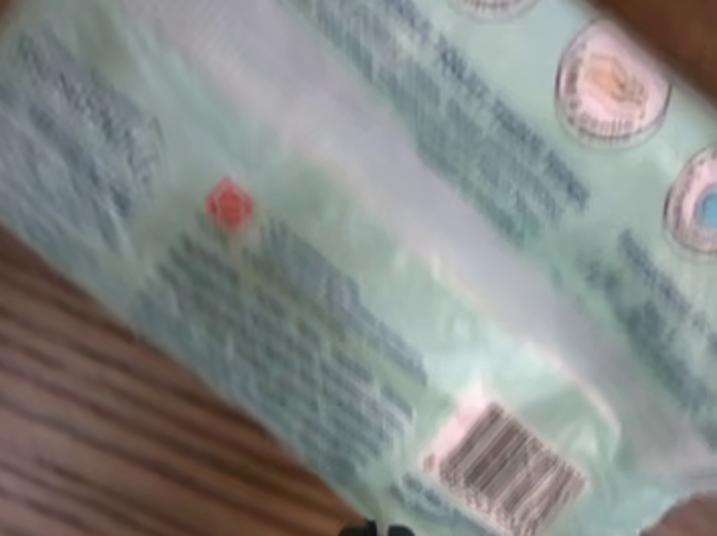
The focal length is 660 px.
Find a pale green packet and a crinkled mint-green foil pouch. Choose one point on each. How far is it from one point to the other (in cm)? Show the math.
Pale green packet: pixel (205, 174), depth ≈ 10.4 cm
Crinkled mint-green foil pouch: pixel (367, 172), depth ≈ 10.3 cm
Difference in the image plane ≈ 2.6 cm
Depth difference = 10.4 − 10.3 = 0.1 cm
Distance = √(difference in the image plane² + depth difference²) = √(2.6² + 0.1²) = 2.6 cm
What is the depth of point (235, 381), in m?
0.115
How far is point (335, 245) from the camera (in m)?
0.105
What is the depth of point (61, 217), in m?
0.108
